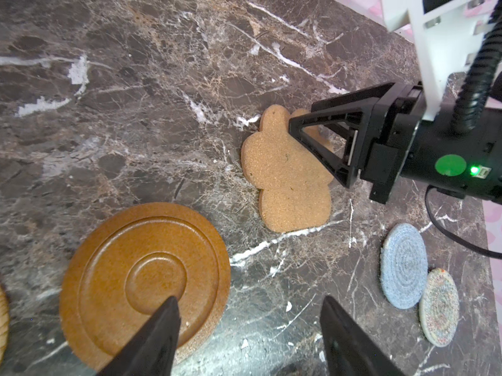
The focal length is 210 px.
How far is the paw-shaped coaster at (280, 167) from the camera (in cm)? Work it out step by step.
Actual size ≈ 11.8 cm
Opposite edges: (264, 111), (307, 227)
Size in pixels = sqrt((307 - 264)^2 + (227 - 111)^2) = 124 px
Distance = focal length * actual size / size in pixels = 210 * 11.8 / 124 = 20.0 cm
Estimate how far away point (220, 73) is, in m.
0.20
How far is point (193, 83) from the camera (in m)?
0.18
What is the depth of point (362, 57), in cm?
30.0
